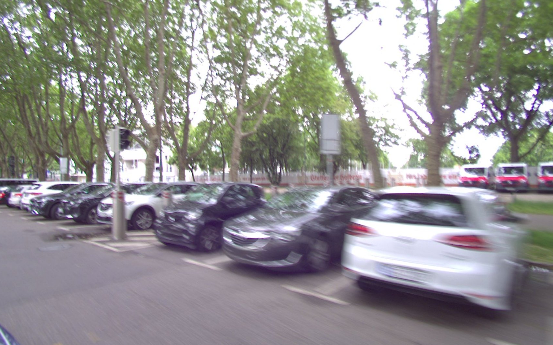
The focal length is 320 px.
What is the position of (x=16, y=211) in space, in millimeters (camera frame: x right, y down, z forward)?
(-11191, 1614, 13433)

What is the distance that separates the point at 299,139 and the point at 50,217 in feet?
158

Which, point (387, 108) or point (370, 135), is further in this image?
point (387, 108)

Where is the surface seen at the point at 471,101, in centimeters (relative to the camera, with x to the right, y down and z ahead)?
(1715, -611, 2947)

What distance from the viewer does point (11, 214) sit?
12.1m

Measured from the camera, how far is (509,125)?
37.1 metres

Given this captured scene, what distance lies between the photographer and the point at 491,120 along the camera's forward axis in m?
38.9

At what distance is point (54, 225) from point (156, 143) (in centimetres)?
1001

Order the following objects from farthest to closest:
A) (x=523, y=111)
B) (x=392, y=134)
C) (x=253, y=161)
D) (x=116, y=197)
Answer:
(x=253, y=161) → (x=392, y=134) → (x=523, y=111) → (x=116, y=197)

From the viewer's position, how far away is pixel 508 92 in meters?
30.4

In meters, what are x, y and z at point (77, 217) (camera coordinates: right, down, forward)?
(-7.13, 1.56, 11.26)

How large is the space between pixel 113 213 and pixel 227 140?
52.2m

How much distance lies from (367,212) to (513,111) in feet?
113

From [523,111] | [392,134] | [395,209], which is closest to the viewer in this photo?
[395,209]

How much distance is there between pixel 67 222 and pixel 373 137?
980 centimetres

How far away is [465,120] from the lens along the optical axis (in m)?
15.5

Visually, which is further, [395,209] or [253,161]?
[253,161]

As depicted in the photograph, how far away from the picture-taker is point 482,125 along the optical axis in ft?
129

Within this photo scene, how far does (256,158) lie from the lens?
55944 millimetres

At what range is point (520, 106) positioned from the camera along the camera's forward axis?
37.8 metres

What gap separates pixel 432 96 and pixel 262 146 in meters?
32.4

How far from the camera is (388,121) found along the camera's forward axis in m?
44.6
